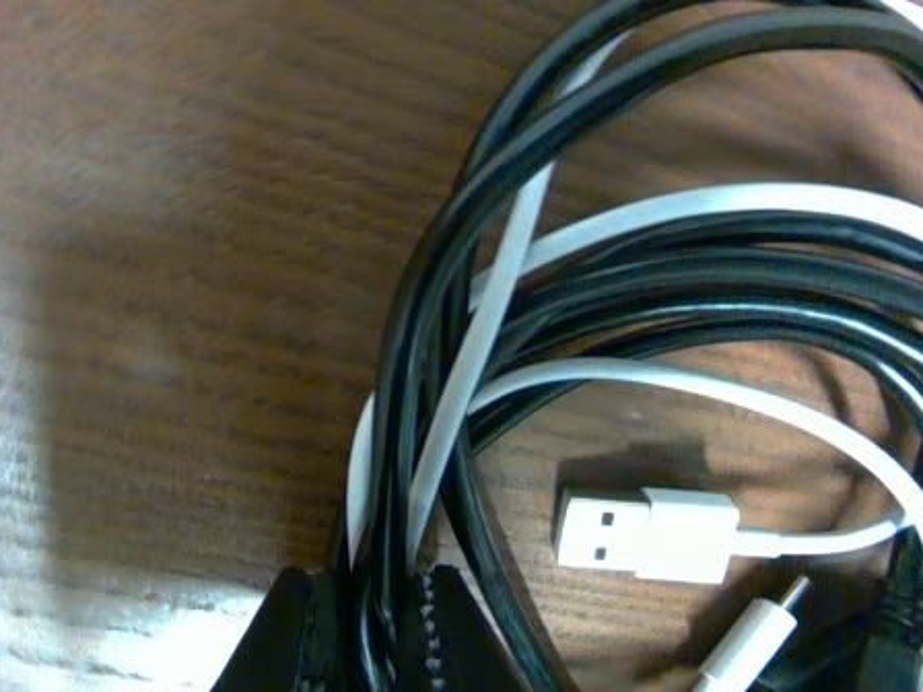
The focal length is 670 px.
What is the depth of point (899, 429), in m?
0.11
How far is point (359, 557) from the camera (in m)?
0.10
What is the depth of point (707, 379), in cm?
10.2
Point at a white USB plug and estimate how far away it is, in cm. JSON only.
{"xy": [650, 532], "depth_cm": 10.6}
